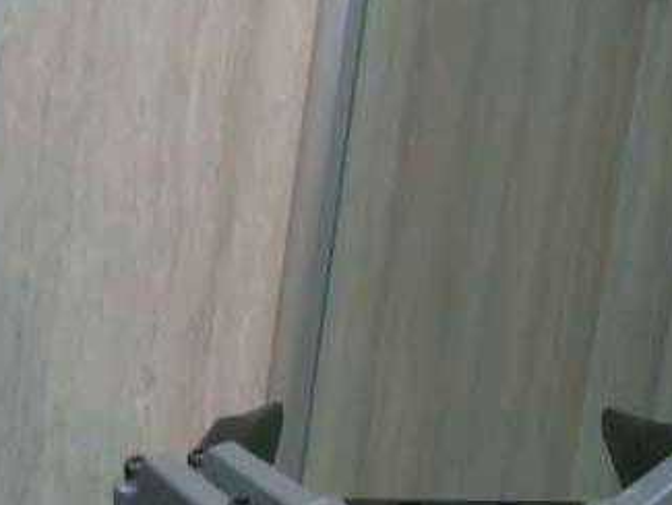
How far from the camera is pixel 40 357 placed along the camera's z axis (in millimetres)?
570

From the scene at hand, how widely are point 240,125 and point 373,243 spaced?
0.501 feet

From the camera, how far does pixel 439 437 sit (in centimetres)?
60.5

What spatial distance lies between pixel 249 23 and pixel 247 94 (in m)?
0.050

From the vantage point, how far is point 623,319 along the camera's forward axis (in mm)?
494

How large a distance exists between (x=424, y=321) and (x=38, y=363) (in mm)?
321

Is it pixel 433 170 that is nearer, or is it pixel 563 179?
pixel 563 179

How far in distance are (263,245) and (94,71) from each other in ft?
0.698

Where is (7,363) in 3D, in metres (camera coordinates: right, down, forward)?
(-0.249, 0.063, 0.554)

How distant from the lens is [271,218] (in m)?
0.699

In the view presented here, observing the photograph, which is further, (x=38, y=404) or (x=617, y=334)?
(x=38, y=404)

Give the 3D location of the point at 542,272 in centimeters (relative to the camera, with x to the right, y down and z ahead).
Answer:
(17.1, 1.2, 54.2)

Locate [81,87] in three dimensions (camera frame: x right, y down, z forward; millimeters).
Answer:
(-196, -97, 550)

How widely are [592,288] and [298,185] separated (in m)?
0.314

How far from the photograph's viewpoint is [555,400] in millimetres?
530

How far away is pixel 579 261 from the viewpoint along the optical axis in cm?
52.1

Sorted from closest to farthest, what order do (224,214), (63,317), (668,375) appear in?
(668,375) → (63,317) → (224,214)

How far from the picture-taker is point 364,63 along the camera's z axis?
2.236ft

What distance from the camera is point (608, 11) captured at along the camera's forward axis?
0.511 meters

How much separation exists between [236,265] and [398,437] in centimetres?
20.1

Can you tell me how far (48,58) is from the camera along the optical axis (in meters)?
0.530

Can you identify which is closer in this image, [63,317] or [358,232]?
[63,317]

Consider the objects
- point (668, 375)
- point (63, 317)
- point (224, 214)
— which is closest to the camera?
point (668, 375)
